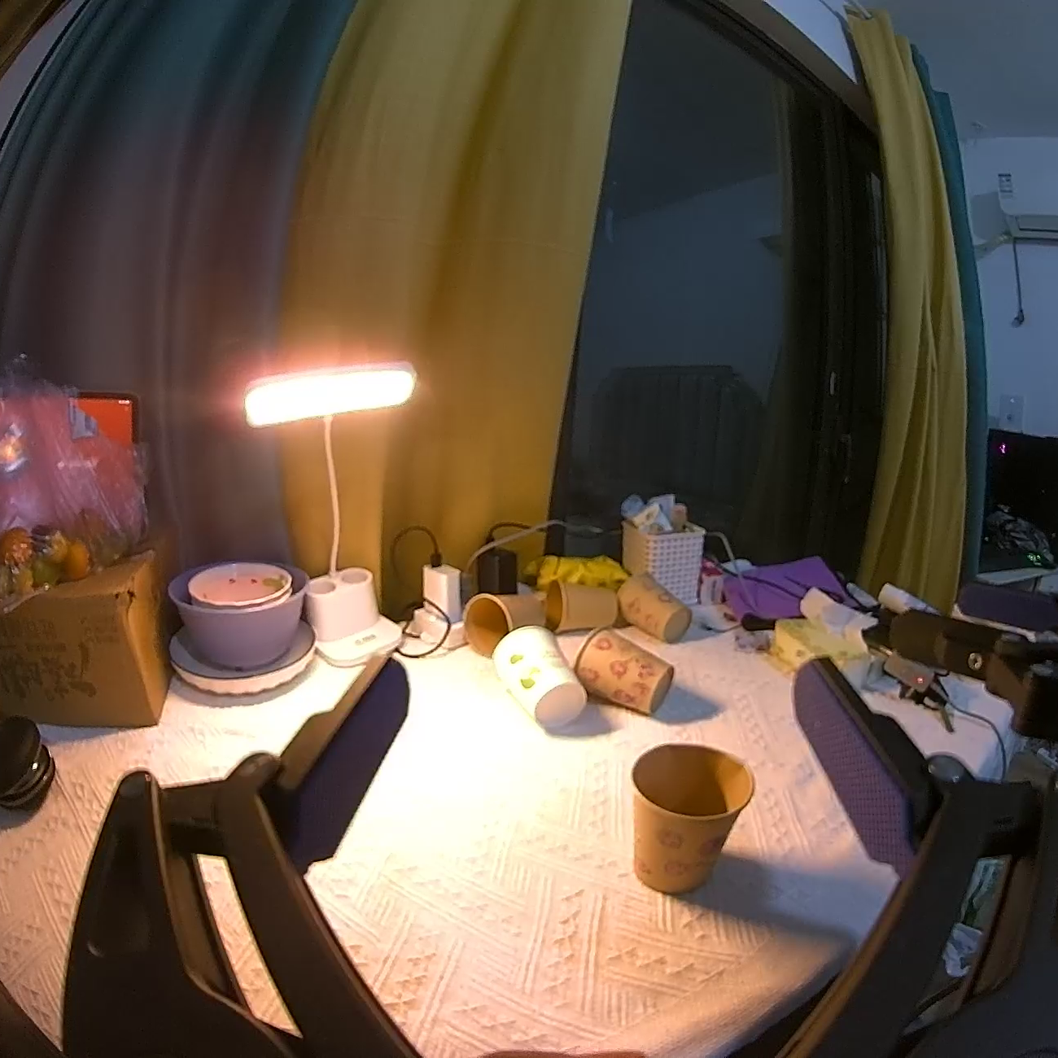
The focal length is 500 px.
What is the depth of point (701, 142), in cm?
102.4
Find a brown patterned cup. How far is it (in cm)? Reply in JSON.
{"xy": [611, 666], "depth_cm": 45.7}
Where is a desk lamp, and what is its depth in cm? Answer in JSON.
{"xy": [345, 618], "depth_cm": 51.4}
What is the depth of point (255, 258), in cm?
36.4
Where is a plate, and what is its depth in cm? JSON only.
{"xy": [209, 677], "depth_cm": 34.8}
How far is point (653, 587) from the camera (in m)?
0.636
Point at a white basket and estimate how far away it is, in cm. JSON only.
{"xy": [671, 556], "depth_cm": 71.3}
